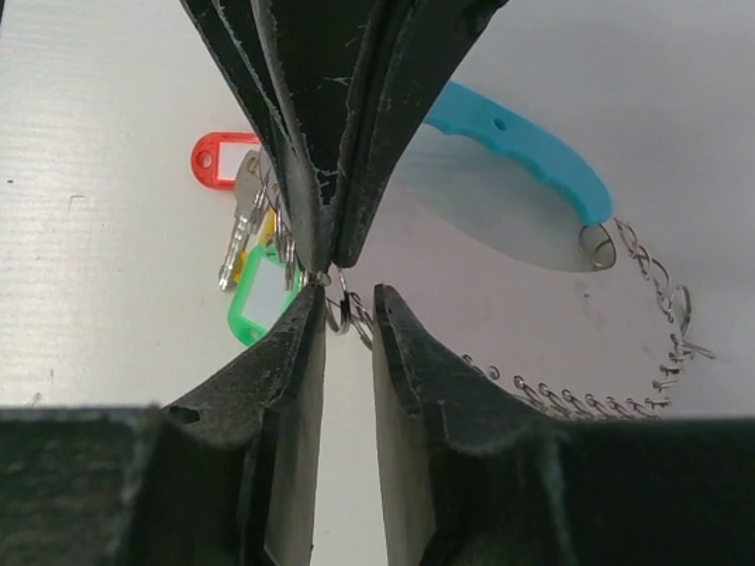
Measuring sideways from the key at [247, 185], which edge of the frame, left or right, could a ruler reach in the shortest distance? Return JSON.

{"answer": "left"}

Would swinging the camera right bring the key at [247, 185] closer to the middle of the image? Return JSON.

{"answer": "no"}

Suppose the image is cut down the middle and the two halves trade places. Would the green tag at [264, 297] then sit in the right-hand half? Return JSON.

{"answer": "yes"}

